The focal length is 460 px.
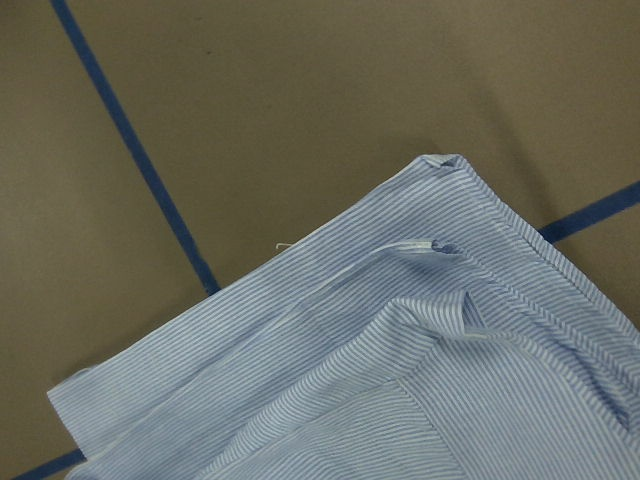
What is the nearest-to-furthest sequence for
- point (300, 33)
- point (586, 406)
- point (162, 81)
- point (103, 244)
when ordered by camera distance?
point (586, 406)
point (300, 33)
point (162, 81)
point (103, 244)

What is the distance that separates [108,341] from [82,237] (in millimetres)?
73

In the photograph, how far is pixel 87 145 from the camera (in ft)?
1.006

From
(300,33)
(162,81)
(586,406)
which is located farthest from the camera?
(162,81)

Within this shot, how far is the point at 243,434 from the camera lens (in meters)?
0.286

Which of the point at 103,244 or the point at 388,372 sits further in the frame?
the point at 103,244

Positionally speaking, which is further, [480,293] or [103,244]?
[103,244]

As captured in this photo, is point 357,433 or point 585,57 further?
point 357,433

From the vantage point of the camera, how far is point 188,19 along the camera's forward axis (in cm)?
27.9

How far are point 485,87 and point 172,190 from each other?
0.635 feet

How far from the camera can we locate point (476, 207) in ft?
0.774

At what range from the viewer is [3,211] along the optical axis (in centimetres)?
33.0

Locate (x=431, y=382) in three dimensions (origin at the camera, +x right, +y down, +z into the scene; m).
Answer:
(0.059, 0.077, 0.246)

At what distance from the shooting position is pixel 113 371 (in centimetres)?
31.3

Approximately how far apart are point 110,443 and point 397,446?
0.663ft

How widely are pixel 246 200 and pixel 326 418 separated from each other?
0.451 feet

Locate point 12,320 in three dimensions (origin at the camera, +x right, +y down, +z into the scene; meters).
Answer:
(-0.226, 0.060, 0.338)

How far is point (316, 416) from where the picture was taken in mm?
271

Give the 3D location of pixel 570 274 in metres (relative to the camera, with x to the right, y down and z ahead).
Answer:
(0.123, 0.018, 0.228)

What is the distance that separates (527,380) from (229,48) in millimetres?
245

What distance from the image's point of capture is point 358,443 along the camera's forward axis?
0.867 feet

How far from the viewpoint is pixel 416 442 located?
253mm

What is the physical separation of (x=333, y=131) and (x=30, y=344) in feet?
0.881
